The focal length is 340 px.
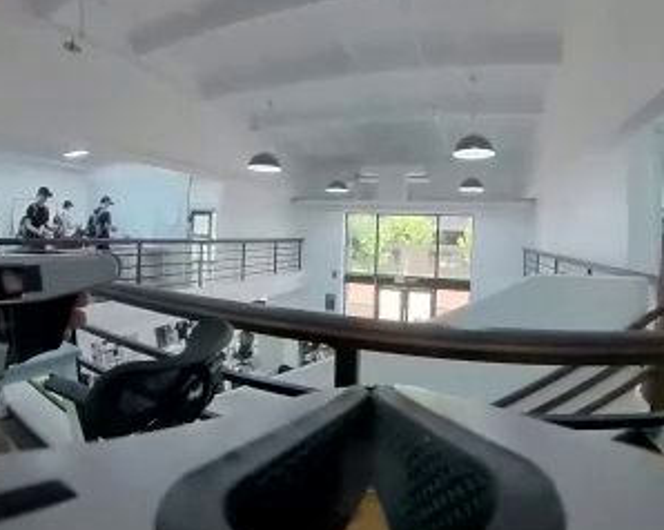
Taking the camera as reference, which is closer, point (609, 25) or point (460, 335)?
point (460, 335)

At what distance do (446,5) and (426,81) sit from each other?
1498mm

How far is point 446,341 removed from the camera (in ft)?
2.463

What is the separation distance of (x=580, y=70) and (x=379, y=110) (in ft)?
9.664

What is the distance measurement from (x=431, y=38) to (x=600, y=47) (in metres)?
1.941

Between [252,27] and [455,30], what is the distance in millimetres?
2273

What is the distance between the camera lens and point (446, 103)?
449.6 centimetres

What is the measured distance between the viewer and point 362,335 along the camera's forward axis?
82.2cm

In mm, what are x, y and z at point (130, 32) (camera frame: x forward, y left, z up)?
(2971, 2337, 2450)

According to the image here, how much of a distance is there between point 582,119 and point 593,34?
87.7 cm

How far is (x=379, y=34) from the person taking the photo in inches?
127.25

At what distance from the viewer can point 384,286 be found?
7.124 meters

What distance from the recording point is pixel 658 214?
6.873 ft

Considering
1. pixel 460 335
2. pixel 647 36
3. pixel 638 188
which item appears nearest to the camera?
pixel 460 335

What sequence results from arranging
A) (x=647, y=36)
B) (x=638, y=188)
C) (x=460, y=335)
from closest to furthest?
(x=460, y=335)
(x=647, y=36)
(x=638, y=188)

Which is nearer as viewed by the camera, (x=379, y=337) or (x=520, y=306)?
(x=379, y=337)

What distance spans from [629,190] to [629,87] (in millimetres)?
1025

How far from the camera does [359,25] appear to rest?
3068 mm

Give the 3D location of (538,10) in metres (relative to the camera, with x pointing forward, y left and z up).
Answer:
(2.327, -1.984, 2.477)

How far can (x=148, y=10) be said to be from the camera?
2653mm

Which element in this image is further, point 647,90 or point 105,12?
point 105,12

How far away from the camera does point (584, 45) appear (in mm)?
2171

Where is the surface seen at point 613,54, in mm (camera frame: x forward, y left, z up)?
(1663, -2082, 1522)
